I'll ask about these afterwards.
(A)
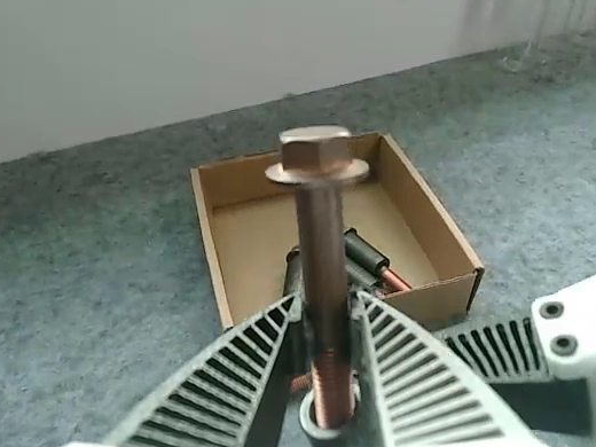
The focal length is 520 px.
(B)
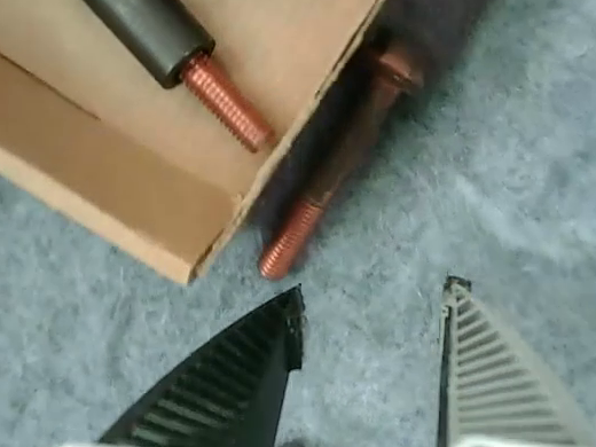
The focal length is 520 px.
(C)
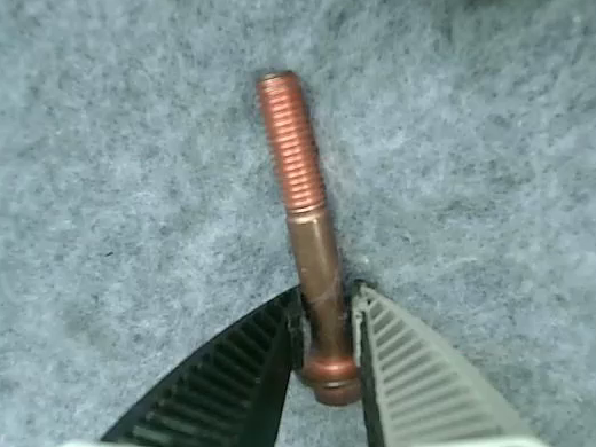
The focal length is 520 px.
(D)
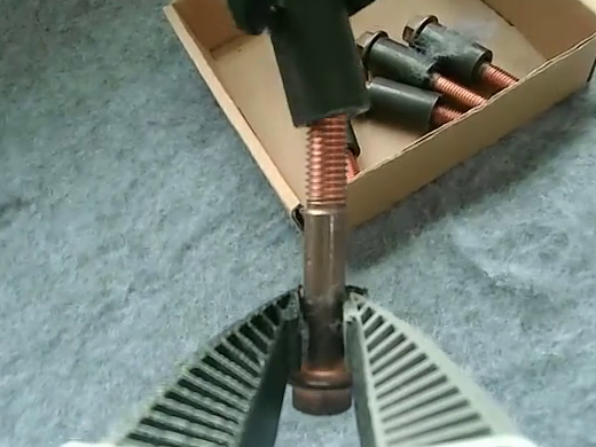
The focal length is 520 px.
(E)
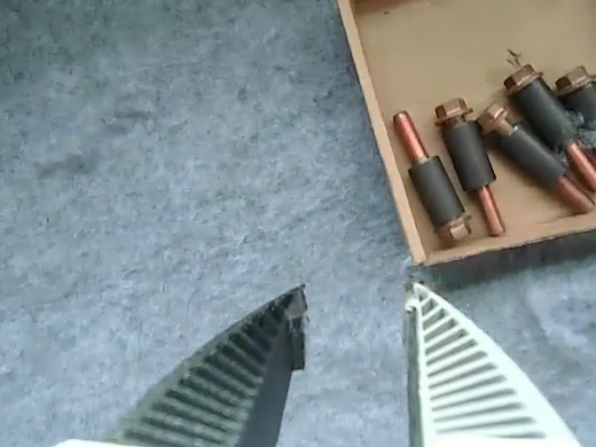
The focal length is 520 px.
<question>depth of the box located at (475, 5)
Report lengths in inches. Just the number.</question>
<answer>10.9</answer>
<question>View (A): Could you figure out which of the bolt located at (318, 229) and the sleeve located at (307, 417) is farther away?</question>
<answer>sleeve</answer>
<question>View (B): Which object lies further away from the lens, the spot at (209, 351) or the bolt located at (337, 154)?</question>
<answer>bolt located at (337, 154)</answer>
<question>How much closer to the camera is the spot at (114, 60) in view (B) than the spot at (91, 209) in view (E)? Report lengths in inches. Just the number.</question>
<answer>6.2</answer>
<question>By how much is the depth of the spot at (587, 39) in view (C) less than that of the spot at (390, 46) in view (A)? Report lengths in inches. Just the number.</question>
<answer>18.7</answer>
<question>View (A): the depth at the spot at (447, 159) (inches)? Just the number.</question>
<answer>17.3</answer>
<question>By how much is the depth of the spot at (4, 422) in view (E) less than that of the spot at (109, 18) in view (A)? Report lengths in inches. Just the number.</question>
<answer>5.3</answer>
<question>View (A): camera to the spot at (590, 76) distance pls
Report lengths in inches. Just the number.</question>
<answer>21.3</answer>
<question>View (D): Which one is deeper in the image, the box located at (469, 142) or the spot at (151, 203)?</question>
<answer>spot at (151, 203)</answer>
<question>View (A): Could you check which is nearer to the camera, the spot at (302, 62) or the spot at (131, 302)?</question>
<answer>spot at (131, 302)</answer>
